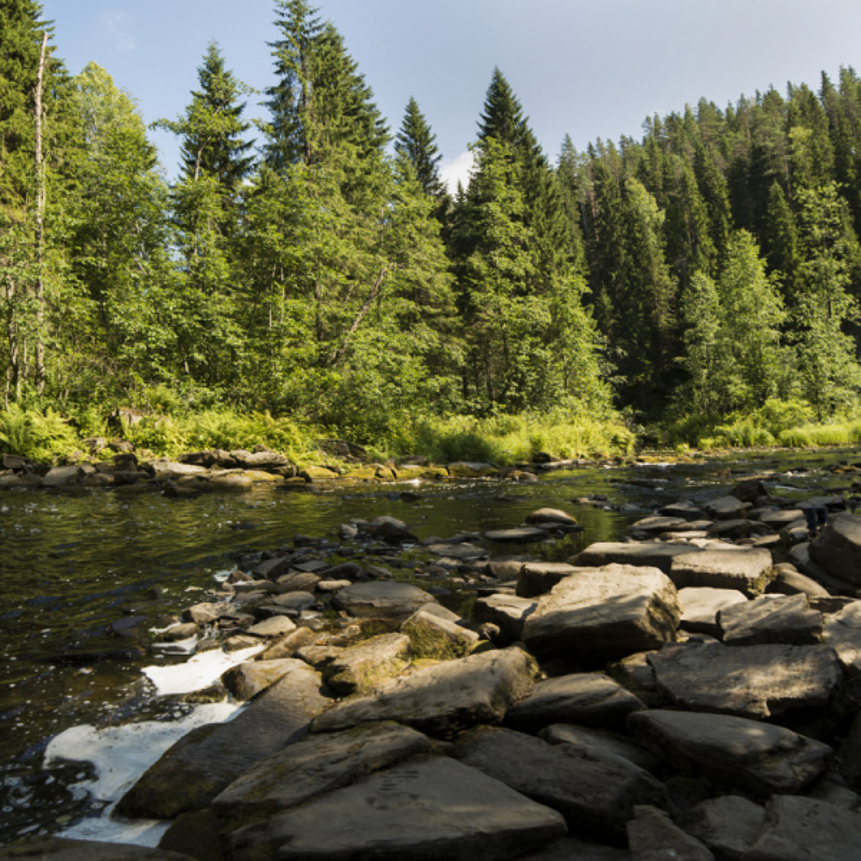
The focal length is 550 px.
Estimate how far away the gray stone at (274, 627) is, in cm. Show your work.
Edges: (247, 633), (290, 618)
Physical size ~ 36.2 cm
Apparent size = sqrt((290 - 247)**2 + (633 - 618)**2) = 46 px
Depth = focal length * physical size / apparent size = 550 * 36.2 / 46 = 432.8 cm
